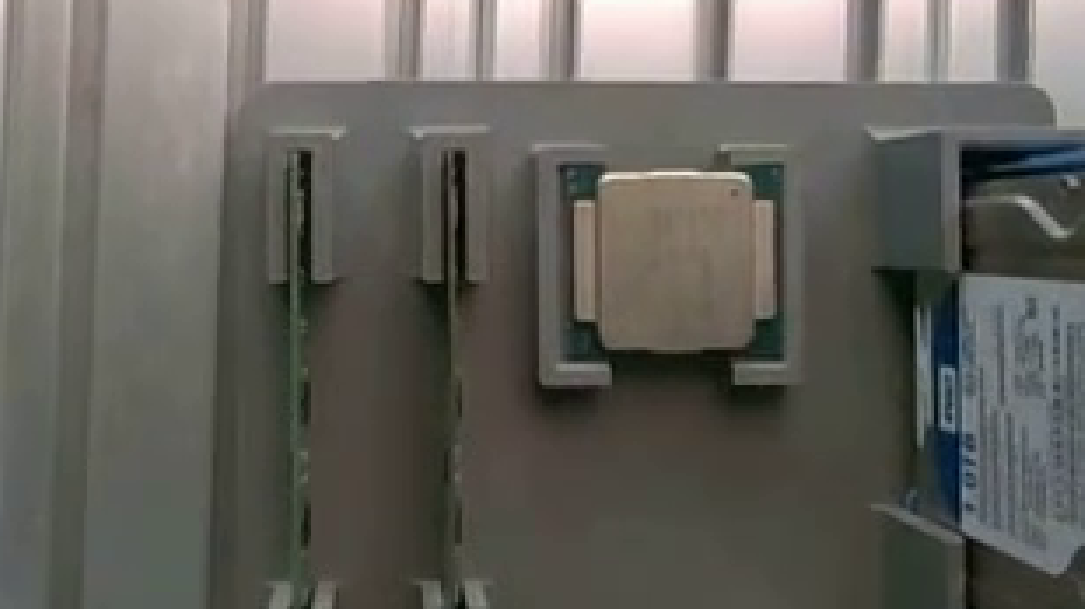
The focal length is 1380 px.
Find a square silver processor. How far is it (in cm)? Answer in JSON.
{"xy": [677, 232], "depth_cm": 33.2}
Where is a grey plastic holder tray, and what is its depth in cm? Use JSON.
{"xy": [659, 512], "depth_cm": 34.3}
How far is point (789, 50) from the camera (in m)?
0.356
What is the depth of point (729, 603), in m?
0.343
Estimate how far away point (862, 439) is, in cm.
34.7
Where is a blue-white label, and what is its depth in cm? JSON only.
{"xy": [1058, 400], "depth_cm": 27.1}
